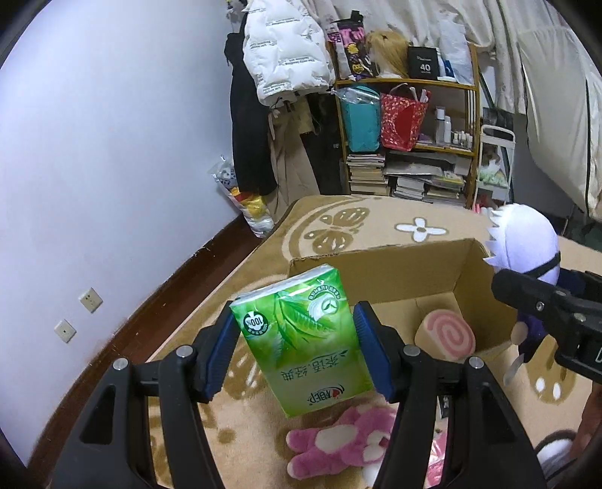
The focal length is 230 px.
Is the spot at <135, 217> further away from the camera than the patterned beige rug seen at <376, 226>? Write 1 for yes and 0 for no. 1
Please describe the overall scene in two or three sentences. The view shows an indoor room with a pale wall on the left and a beige patterned blanket spread across the middle, on which an open cardboard box and a pink plush toy rest. A gripper holds a green package in the foreground, while another black mechanical arm on the right holds a purple and white soft item. In the background, clothes hang beside a shelf filled with bags, bottles and stacked papers.
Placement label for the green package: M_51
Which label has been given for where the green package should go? M_51
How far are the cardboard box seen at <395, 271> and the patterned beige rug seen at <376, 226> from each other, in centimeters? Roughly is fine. About 22 cm apart.
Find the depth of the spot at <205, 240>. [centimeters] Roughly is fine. The spot at <205, 240> sits about 119 cm away.
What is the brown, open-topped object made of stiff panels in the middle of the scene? A cardboard box
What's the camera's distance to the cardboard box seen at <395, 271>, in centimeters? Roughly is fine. Approximately 27 cm.
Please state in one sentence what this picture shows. A black robotic gripper holds a green package above a beige patterned surface in a room, with an open cardboard box and soft toys nearby.
